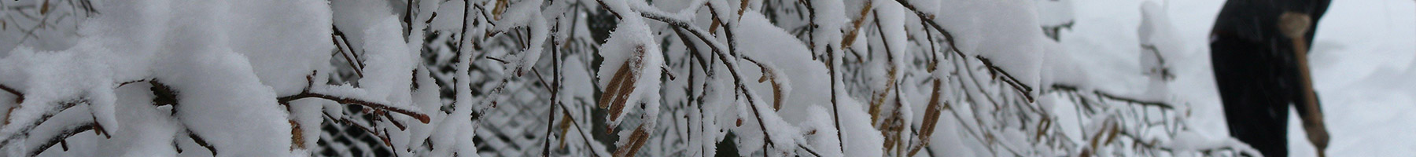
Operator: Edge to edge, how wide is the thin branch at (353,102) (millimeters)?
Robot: 4 mm.
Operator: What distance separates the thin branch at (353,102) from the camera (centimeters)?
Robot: 108.7 cm.
